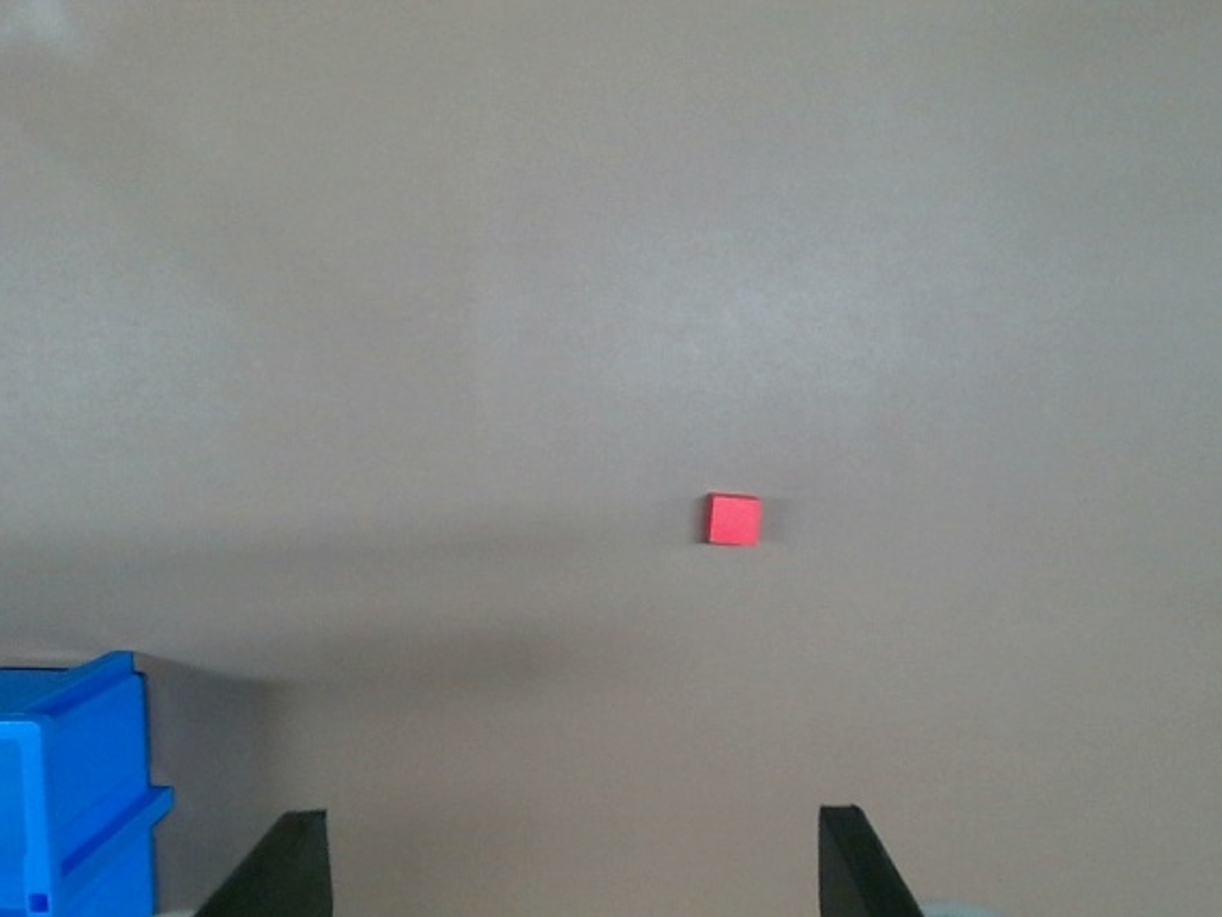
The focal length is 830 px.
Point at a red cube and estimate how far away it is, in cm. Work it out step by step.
Position in the image: (737, 514)
Edge pixels: (707, 519), (761, 519)
Size in the image = 761 - 707 = 54 px
Physical size ~ 4.0 cm
Distance = focal length * physical size / size in the image = 830 * 4.0 / 54 = 61.5 cm
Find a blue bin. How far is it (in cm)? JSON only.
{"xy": [50, 806], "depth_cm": 54.5}
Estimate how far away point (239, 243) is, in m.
0.63
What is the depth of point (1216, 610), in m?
0.66
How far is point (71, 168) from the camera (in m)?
0.62
